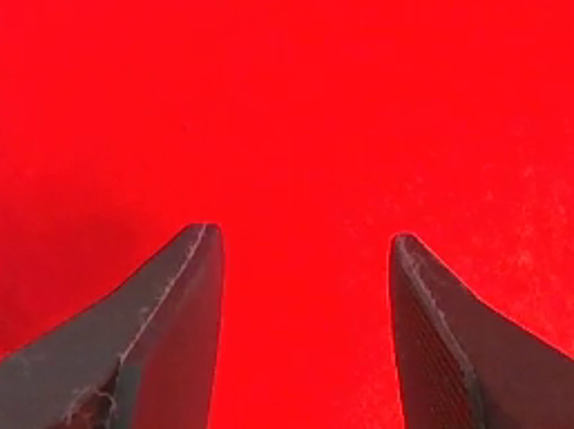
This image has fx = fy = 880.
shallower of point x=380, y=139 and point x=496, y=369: Point x=496, y=369.
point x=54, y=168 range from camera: 17.9 centimeters.
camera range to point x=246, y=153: 18.8 centimeters.
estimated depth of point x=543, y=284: 22.0 centimeters.
